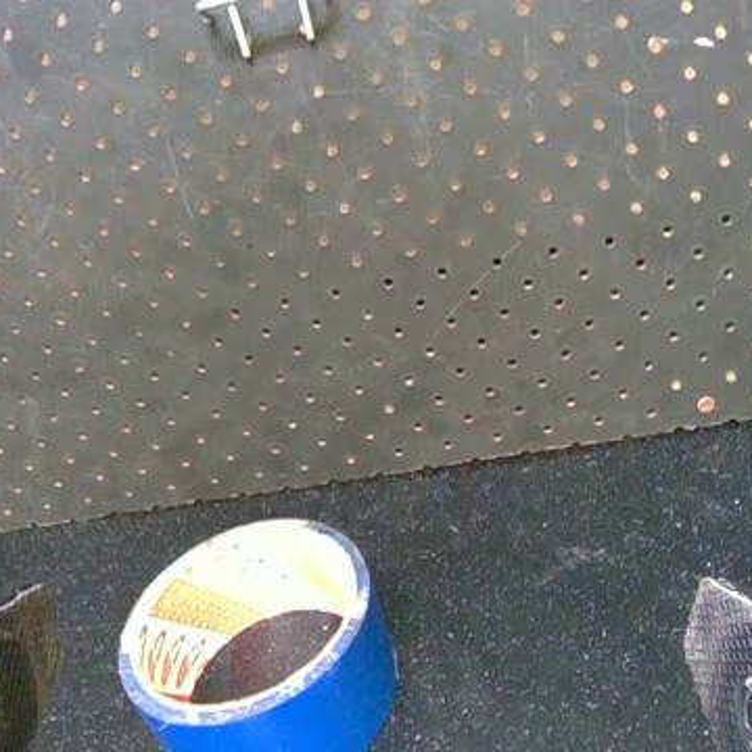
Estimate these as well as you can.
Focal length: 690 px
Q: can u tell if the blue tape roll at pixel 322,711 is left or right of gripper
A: left
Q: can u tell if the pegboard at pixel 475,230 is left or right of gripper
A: right
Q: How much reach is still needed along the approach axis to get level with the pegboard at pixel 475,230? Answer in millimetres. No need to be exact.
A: 233 millimeters
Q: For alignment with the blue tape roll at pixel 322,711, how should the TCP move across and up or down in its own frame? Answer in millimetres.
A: left 18 millimeters and down 130 millimeters
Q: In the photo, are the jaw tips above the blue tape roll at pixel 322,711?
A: yes
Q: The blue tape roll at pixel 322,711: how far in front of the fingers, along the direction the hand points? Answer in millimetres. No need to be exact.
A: 74 millimeters
